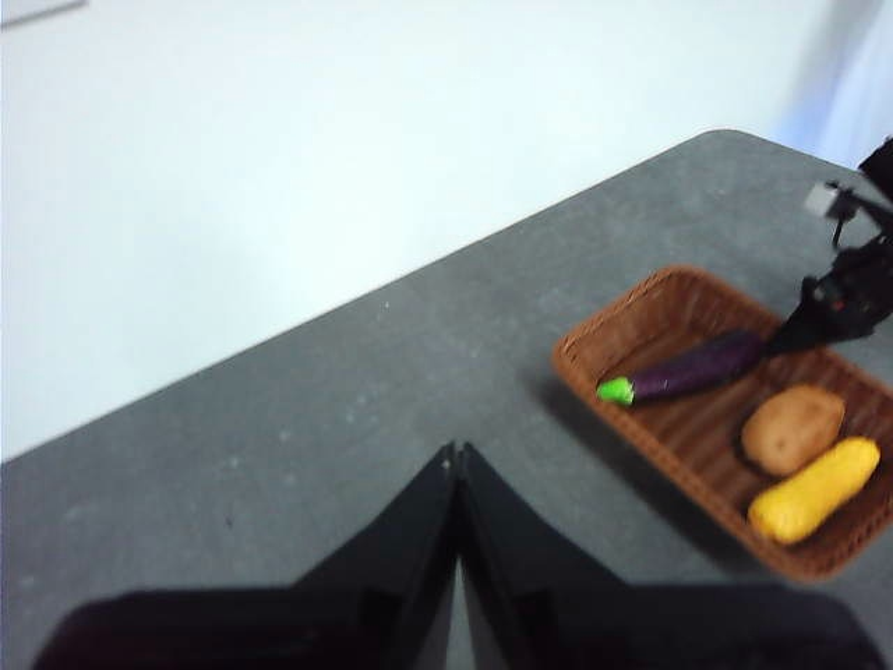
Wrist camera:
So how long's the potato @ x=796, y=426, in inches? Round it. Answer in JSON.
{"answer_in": 4}
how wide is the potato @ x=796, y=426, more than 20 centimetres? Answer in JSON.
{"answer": false}
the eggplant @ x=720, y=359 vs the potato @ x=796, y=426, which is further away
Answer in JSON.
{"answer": "eggplant"}
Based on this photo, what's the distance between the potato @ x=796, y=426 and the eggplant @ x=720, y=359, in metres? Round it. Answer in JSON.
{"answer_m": 0.11}
